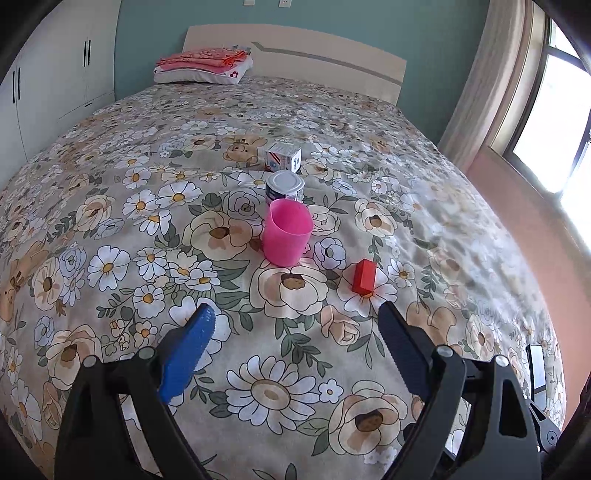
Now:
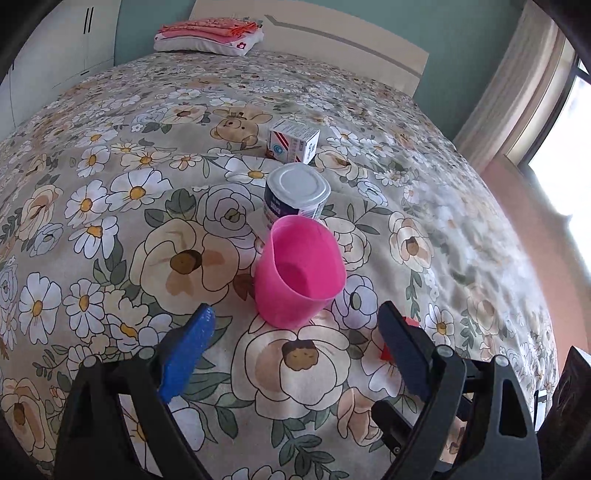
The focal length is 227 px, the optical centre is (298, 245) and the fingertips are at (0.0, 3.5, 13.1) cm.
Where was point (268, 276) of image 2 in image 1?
[270, 229]
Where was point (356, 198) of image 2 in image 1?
[329, 191]
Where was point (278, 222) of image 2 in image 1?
[273, 202]
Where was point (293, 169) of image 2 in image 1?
[281, 173]
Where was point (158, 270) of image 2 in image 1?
[202, 237]
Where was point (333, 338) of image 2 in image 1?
[315, 275]
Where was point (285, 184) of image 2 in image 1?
[277, 182]
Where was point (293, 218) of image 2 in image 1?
[282, 200]
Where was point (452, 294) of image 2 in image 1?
[414, 254]
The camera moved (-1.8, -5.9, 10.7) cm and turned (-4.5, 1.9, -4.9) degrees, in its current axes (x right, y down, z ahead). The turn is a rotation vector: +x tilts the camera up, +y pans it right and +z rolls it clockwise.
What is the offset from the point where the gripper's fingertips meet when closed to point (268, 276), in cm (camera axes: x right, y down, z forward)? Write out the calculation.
Match in image 1: (270, 229)
Lens distortion: small
Corrected for the turn = (270, 229) rotated by (4.5, -1.9, 4.9) degrees = (264, 208)
Shift in y = 208 - 276 = -68 px
Pixels from centre = 208 - 245 = -37 px
Depth = (focal length × move down - pixels from centre × move ahead) / shift = (227 × (-5.9) - (-37) × 10.7) / (-68) = (-1339.3 - (-395.9)) / (-68) = -943.4 / (-68) = 13.9 cm
Right of the camera = (x - centre x) × depth / focal length = (268 - 298) × 13.9 / 227 = -1.8 cm
Down from the camera = (y - centre y) × depth / focal length = (276 - 245) × 13.9 / 227 = 1.9 cm
Offset = (right, down, depth) - fingertips = (-1.8, 1.9, 13.9) - (0.0, 3.5, 13.1) = (-1.8, -1.6, 0.8) cm
Would closing now pinch that exact spot? maybe
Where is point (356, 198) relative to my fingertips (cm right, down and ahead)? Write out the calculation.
Match in image 1: (329, 191)
Lens distortion: small
Corrected for the turn = (329, 191) rotated by (4.5, -1.9, 4.9) degrees = (327, 175)
Shift in x = 327 - 356 = -29 px
Pixels from centre = 327 - 298 = 29 px
Depth = (focal length × move right - pixels from centre × move ahead) / shift = (227 × (-1.8) - 29 × 10.7) / (-29) = (-408.6 - 310.3) / (-29) = -718.9 / (-29) = 24.8 cm
Right of the camera ≈ 6.6 cm
Down from the camera ≈ -5.4 cm
Offset = (right, down, depth) - fingertips = (6.6, -5.4, 24.8) - (0.0, 3.5, 13.1) = (6.6, -8.9, 11.7) cm
Would closing now pinch that exact spot? no
